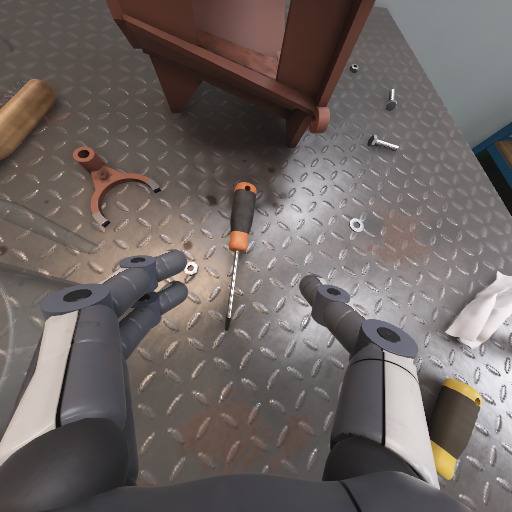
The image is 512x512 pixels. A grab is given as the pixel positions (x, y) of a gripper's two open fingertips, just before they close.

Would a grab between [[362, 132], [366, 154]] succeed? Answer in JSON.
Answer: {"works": false, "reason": "slips"}

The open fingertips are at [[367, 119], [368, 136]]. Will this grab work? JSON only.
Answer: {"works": false, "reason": "misses"}

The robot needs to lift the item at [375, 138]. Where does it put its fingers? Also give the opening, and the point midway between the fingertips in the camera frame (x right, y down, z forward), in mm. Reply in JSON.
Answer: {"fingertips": [[379, 135], [383, 157]], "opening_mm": 54, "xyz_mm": [242, -212, 353]}

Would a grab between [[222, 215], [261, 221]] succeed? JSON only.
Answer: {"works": true}

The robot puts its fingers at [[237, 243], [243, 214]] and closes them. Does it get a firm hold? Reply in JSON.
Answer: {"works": false, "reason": "too_narrow"}

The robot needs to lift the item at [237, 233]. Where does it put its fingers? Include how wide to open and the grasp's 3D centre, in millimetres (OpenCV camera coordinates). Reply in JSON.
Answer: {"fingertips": [[221, 252], [253, 256]], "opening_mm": 46, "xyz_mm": [-26, -2, 254]}

